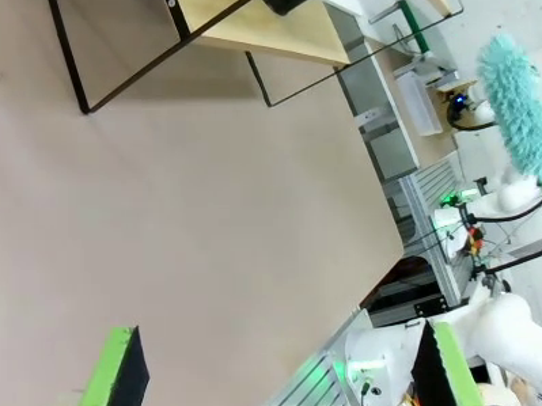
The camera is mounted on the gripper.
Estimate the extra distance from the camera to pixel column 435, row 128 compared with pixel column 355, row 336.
134.1cm
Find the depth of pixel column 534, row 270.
367.0cm
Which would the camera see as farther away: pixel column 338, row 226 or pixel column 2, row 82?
pixel column 338, row 226
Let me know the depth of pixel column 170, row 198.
57.4cm
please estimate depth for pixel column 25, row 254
39.1cm
